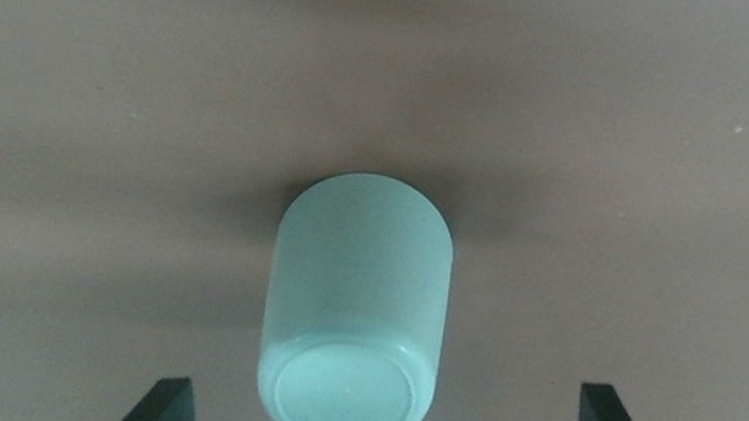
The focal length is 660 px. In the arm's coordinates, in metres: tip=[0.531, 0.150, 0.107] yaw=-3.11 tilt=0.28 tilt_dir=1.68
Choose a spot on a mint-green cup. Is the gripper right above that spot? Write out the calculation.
Mint-green cup: at (357, 310)
Where the gripper would land: (397, 289)
Gap right in the picture ≈ -0.012 m
Gap up in the picture ≈ -0.001 m
Picture right, in the arm's axes = (cos(yaw), sin(yaw)) = (cos(-3.11), sin(-3.11)) = (-1.000, -0.032)
Picture up, in the arm's axes = (-sin(yaw), cos(yaw)) = (0.032, -1.000)
Move = gap right · picture right + gap up · picture up = -0.012 · (-1.000, -0.032) + (-0.001) · (0.032, -1.000) = (0.012, 0.001) m
Goal = tip + move = (0.531, 0.150) + (0.012, 0.001) = (0.543, 0.151) m
Length of the move = √(0.012² + 0.001²) = 0.012 m
Lined up (within 0.02 m)? 0.012 < 0.02, so yes
